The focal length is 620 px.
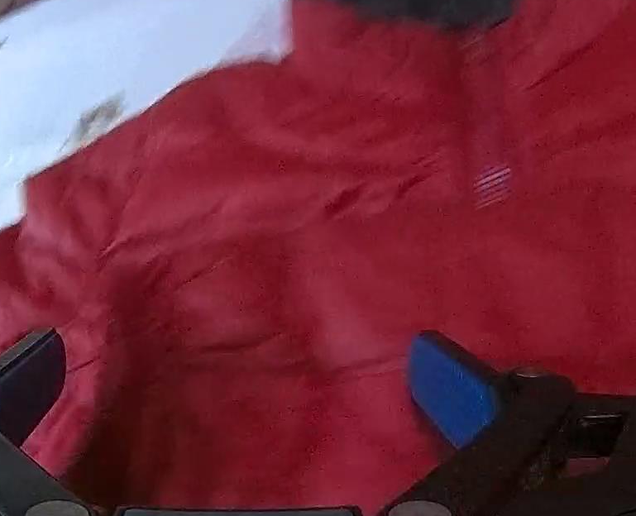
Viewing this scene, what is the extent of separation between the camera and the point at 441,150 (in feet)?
0.721

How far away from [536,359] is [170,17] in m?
0.353

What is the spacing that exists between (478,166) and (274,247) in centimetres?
7.7

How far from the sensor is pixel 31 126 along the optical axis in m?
0.392

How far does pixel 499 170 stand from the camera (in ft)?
0.678

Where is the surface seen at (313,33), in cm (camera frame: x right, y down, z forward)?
(-0.1, -10.6, 27.9)

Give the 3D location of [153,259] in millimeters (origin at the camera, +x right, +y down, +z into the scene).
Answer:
(-63, 1, 231)

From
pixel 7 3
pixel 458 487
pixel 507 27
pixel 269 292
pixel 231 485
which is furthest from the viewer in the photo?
pixel 7 3

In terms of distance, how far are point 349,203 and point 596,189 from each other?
0.087m

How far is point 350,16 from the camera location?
10.98 inches

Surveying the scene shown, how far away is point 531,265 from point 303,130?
110 mm

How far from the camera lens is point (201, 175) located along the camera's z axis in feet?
0.811

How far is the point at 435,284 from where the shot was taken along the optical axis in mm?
188

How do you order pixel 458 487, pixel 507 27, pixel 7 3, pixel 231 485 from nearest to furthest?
1. pixel 458 487
2. pixel 231 485
3. pixel 507 27
4. pixel 7 3

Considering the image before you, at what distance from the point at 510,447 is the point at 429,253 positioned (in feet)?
0.398

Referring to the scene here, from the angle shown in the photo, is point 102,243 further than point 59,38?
No

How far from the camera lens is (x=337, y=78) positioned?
25.9cm

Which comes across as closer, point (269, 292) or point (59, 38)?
point (269, 292)

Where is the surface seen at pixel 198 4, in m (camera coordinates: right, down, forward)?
(-0.082, -0.179, 0.403)

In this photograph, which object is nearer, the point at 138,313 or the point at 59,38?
the point at 138,313

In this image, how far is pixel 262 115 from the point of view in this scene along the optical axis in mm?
257

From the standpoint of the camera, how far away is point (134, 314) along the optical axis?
0.713ft

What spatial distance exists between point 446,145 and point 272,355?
0.325 ft
